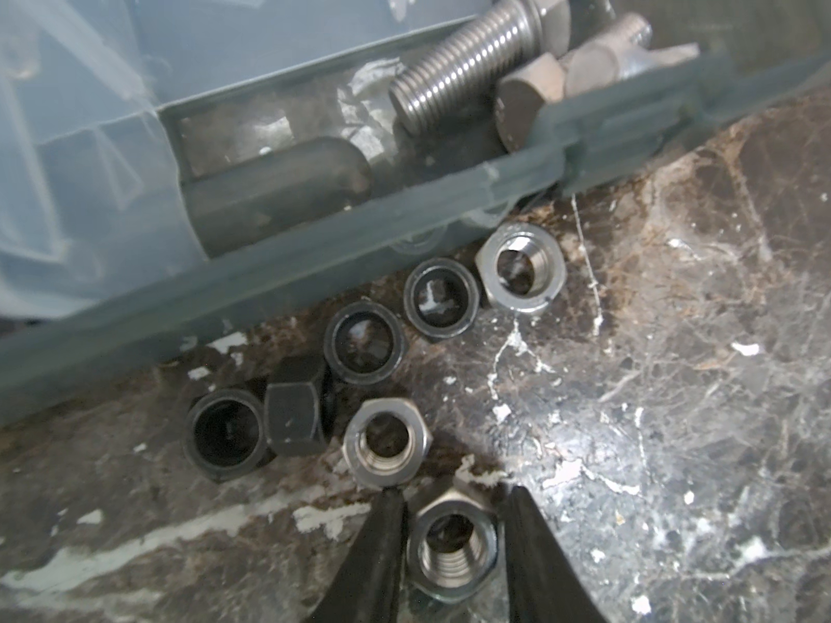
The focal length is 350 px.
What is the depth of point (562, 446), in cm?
10.6
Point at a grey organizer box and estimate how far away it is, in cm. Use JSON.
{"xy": [656, 115], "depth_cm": 6.5}
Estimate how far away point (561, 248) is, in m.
0.111
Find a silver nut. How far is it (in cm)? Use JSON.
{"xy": [379, 472], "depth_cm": 9.1}
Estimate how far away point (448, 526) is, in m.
0.099
